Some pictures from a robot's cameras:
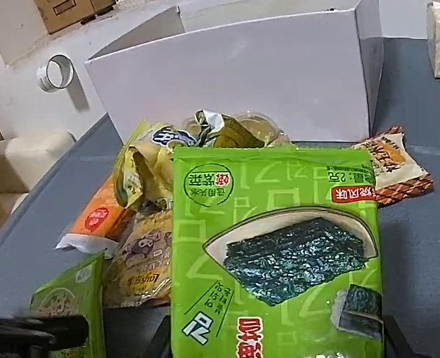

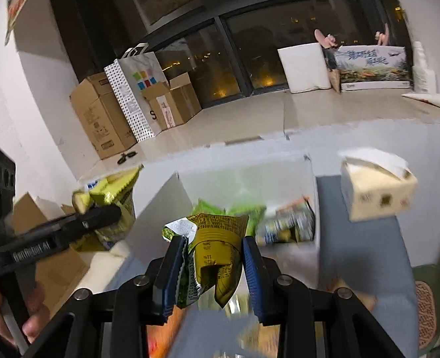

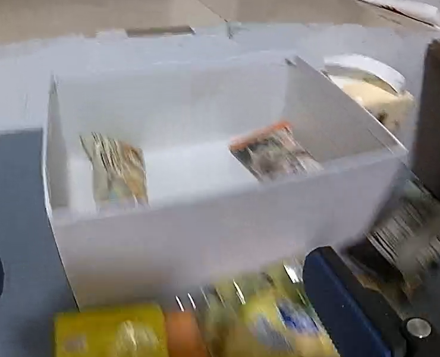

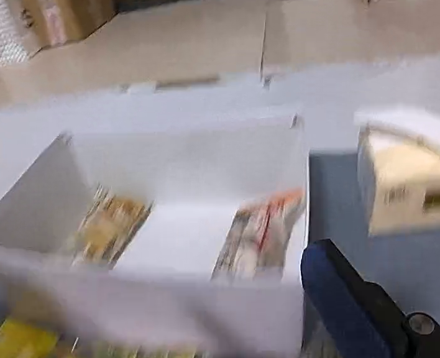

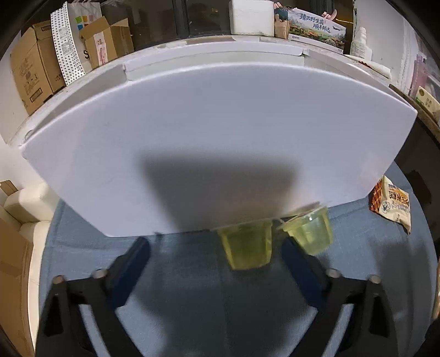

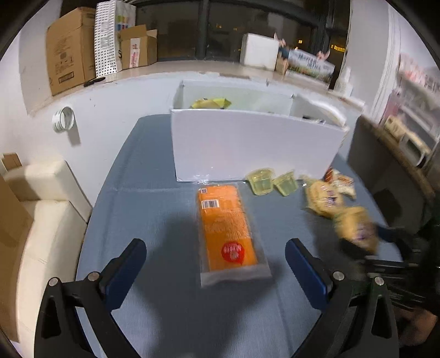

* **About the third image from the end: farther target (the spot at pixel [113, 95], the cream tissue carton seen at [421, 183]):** the spot at pixel [113, 95]
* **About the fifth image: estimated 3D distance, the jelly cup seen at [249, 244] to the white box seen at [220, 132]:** 8.3cm
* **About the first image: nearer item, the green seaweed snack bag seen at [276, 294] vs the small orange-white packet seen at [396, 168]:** the green seaweed snack bag
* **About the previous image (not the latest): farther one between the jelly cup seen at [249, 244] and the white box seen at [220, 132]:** the jelly cup
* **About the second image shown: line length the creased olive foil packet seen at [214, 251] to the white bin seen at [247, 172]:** 30.1cm
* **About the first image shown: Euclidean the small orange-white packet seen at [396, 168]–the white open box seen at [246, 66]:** 15.0cm
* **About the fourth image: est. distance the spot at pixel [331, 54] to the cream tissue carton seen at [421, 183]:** 21.0cm
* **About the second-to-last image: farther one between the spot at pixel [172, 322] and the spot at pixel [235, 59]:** the spot at pixel [235, 59]
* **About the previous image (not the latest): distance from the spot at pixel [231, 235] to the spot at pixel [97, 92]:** 19.8cm
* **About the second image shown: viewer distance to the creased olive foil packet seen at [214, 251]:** 9.9cm
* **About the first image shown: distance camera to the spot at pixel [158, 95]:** 36.8cm
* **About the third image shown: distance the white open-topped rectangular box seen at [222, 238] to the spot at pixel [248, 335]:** 7.3cm
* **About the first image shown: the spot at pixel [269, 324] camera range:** 9.3cm
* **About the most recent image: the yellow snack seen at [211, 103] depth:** 21.5cm
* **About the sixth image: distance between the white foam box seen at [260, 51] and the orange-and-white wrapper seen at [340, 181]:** 72.5cm
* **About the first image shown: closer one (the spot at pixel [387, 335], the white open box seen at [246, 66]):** the spot at pixel [387, 335]
